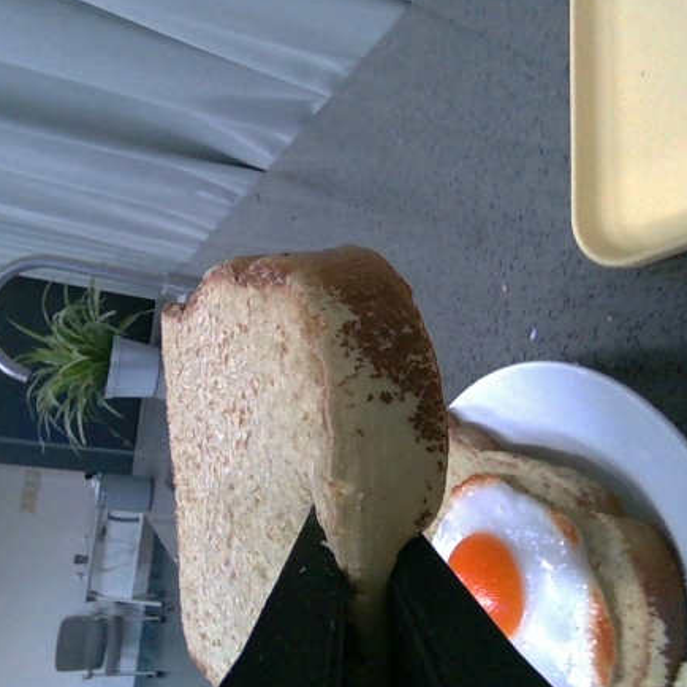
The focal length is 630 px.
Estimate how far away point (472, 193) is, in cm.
37.1
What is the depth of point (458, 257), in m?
0.376
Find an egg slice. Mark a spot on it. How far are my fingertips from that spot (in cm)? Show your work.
Where the fingertips would meet: at (335, 510), depth ≈ 10.0 cm
Egg slice: at (515, 551), depth ≈ 23.2 cm
Ahead = object depth - fingertip depth = 23.2 - 10.0 = 13.2 cm
Right of the fingertips ≈ 7.7 cm
Down from the fingertips ≈ 4.5 cm
Straight-line distance = sqrt(ahead^2 + right^2 + down^2) = sqrt(13.2^2 + 7.7^2 + 4.5^2) = 15.9 cm
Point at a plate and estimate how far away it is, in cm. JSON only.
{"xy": [567, 415], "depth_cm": 23.5}
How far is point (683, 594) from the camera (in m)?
0.192
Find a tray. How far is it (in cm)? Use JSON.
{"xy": [681, 67], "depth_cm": 23.4}
